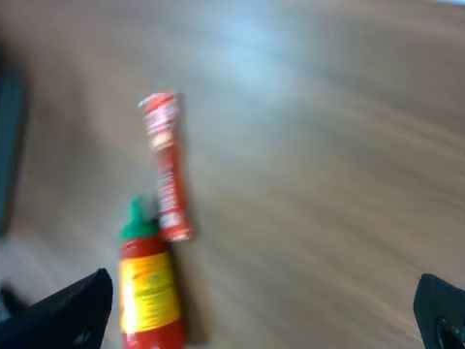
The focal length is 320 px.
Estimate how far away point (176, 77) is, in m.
0.325
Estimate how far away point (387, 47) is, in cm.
23.4
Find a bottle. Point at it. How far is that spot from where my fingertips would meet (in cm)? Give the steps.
Where the fingertips would meet: pixel (262, 288), depth ≈ 9.5 cm
Bottle: pixel (151, 321), depth ≈ 31.4 cm
Ahead = object depth − fingertip depth = 31.4 − 9.5 = 21.9 cm
Right of the fingertips ≈ -11.2 cm
Down from the fingertips ≈ 11.4 cm
Total distance = √(ahead² + right² + down²) = √(21.9² + (-11.2)² + 11.4²) = 27.1 cm
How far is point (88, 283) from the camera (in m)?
0.084
